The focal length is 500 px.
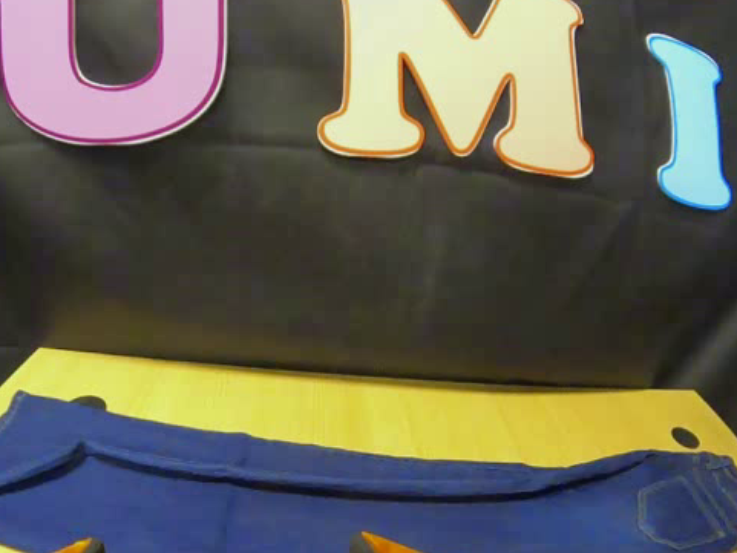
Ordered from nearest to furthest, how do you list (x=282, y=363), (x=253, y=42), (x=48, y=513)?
(x=48, y=513) → (x=253, y=42) → (x=282, y=363)

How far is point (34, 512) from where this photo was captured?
0.301 meters

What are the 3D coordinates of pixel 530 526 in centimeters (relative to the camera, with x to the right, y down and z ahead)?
(17.0, 24.8, 38.8)

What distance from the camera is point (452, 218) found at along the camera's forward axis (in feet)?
1.820

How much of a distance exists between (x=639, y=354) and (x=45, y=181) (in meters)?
0.869

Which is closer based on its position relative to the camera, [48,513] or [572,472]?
[48,513]

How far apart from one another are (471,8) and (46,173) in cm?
51.2

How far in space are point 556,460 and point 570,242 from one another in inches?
11.64

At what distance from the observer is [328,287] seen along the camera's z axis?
570mm

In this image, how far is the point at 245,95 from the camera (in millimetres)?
455

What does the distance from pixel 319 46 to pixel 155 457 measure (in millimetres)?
488

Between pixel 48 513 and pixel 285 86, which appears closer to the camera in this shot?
pixel 48 513

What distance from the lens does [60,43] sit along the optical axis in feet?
1.266

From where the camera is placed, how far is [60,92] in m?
0.412

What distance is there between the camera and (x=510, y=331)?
0.640 meters

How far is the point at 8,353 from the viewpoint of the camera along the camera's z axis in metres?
0.545

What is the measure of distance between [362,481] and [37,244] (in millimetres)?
480

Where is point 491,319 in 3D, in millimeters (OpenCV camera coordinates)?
(162, 58, 627)

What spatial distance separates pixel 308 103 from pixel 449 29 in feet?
0.594

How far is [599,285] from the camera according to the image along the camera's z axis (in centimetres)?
62.9

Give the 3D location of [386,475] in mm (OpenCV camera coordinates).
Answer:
(26, 212, 436)

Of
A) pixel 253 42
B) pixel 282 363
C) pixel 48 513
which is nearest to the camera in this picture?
pixel 48 513
